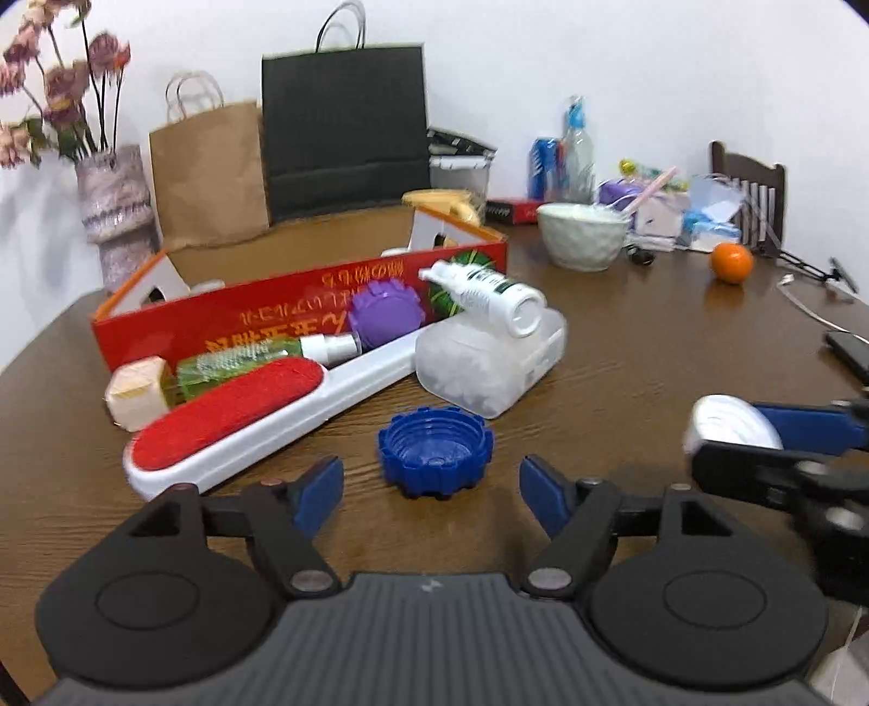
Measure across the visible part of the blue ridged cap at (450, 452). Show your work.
True size ≈ 5.3 cm
Opposite edges: (377, 451), (493, 453)
Apparent size = sqrt((493 - 377)^2 + (453 - 451)^2) = 116 px
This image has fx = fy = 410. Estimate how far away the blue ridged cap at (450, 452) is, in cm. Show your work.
Depth = focal length * true size / apparent size = 410 * 5.3 / 116 = 18.7 cm
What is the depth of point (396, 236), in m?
0.501
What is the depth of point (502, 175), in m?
0.747
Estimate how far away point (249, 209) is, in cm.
56.4
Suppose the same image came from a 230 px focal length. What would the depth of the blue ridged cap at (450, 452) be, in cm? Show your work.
Depth = focal length * true size / apparent size = 230 * 5.3 / 116 = 10.5 cm
